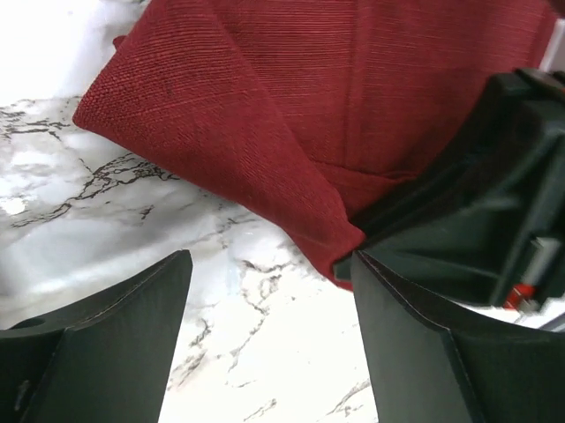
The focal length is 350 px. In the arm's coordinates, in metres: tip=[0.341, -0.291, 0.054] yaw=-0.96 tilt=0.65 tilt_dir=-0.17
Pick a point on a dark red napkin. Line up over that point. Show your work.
Dark red napkin: pixel (295, 107)
Where the gripper would land: (238, 225)
Gap right in the image: about 0.031 m
Gap up in the image: about 0.058 m
Image right, in the arm's axes = (cos(yaw), sin(yaw)) = (cos(-0.96), sin(-0.96)) = (0.574, -0.819)
Image up, in the arm's axes = (-sin(yaw), cos(yaw)) = (0.819, 0.574)
Move = gap right * image right + gap up * image up = 0.031 * (0.574, -0.819) + 0.058 * (0.819, 0.574) = (0.065, 0.008) m
New position = tip + move = (0.341, -0.291) + (0.065, 0.008) = (0.406, -0.283) m
Length of the move = sqrt(0.065^2 + 0.008^2) = 0.065 m
Already lined up (within 0.02 m)? 0.065 >= 0.02, so no
